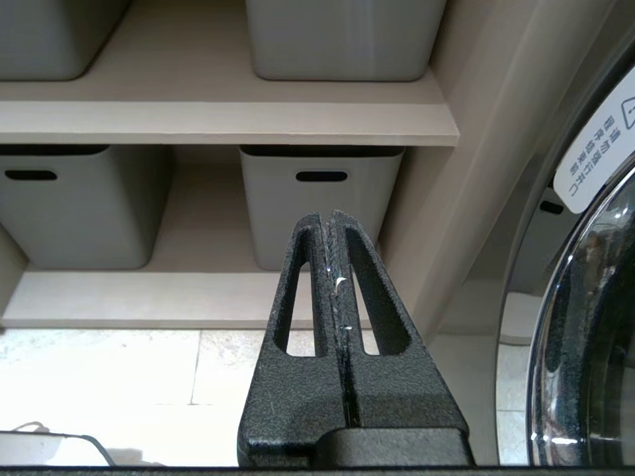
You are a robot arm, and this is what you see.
Estimate how far from the lens the washing-machine door seen at (626, 318) is.
[A] 0.210m [B] 0.148m [C] 0.297m [D] 0.105m
-> [C]
Which is the far one, the point at (467, 370) or the point at (15, 394)?
[A] the point at (467, 370) [B] the point at (15, 394)
-> [B]
Looking at this photo, what's the depth of the point at (484, 381)?
[A] 2.491m [B] 0.791m [C] 0.446m [D] 1.404m
-> [C]
From the camera, how far is the point at (210, 51)?
[A] 0.598m [B] 0.139m [C] 0.288m
-> [A]
What distance separates the point at (128, 356) from the camera?
[A] 3.560m [B] 1.624m [C] 0.741m
-> [C]
